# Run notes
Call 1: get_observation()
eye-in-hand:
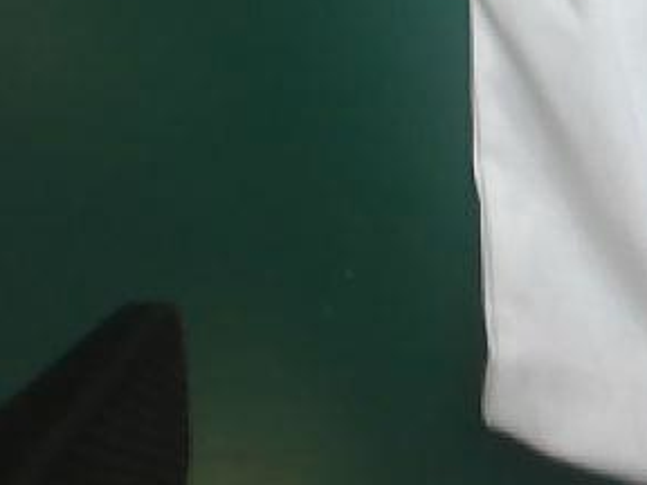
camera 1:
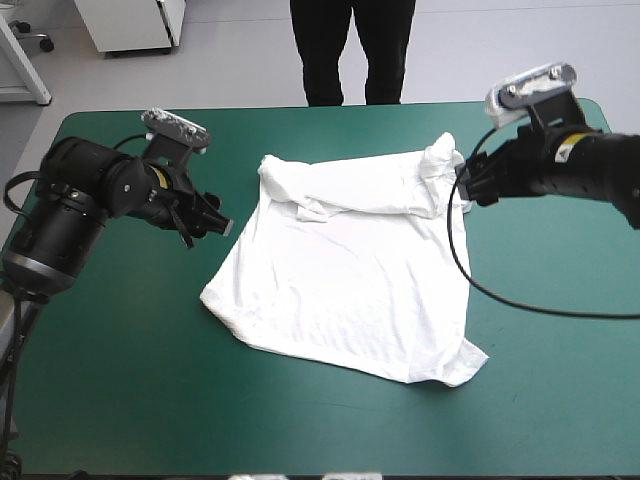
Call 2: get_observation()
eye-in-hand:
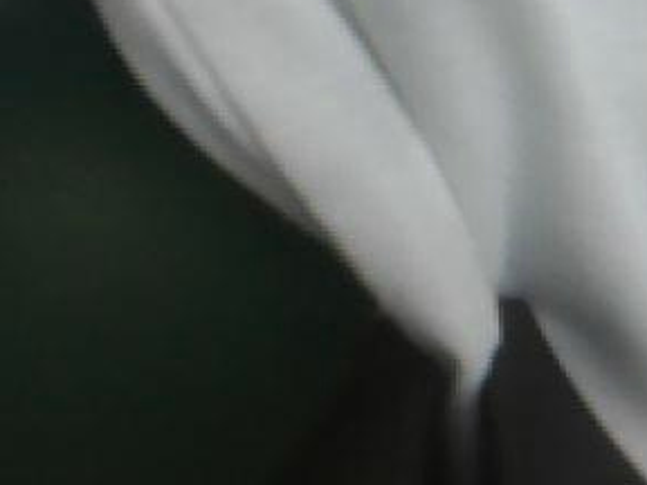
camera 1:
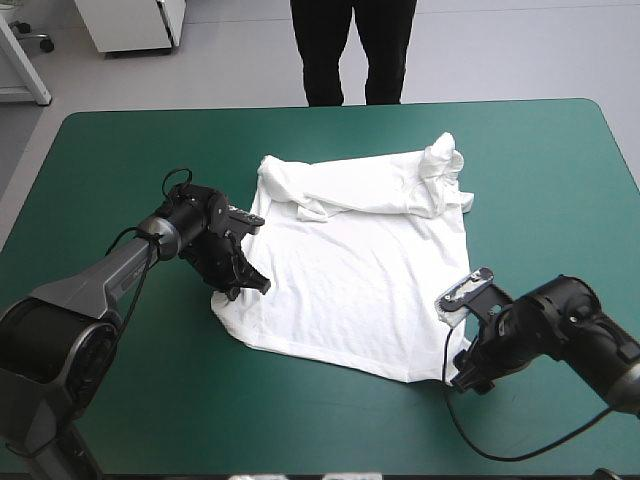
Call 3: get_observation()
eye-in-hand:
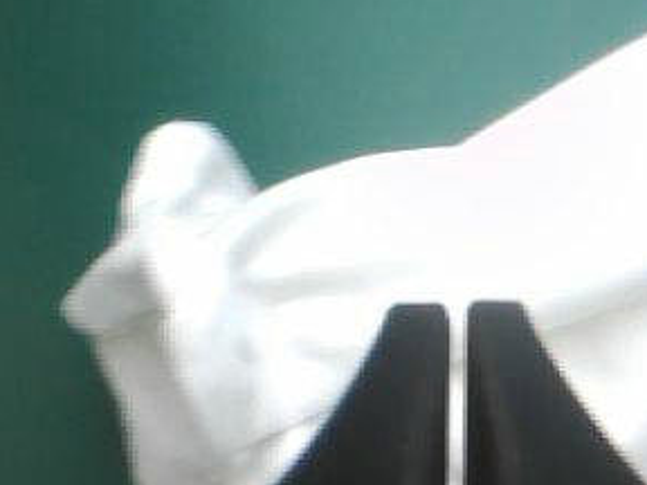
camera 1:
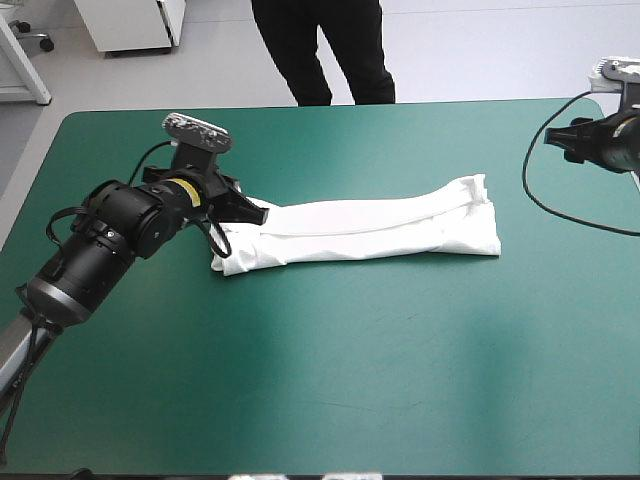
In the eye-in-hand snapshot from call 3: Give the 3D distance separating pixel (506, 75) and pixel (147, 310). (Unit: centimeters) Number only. 14.5
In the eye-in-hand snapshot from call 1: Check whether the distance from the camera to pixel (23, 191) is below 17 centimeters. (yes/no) No
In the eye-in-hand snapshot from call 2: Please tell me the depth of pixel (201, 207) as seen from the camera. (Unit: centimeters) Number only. 10.9
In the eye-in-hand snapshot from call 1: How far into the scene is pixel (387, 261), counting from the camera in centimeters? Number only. 35.4
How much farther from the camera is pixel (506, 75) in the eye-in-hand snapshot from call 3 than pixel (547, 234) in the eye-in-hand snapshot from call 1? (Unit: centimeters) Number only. 6.4
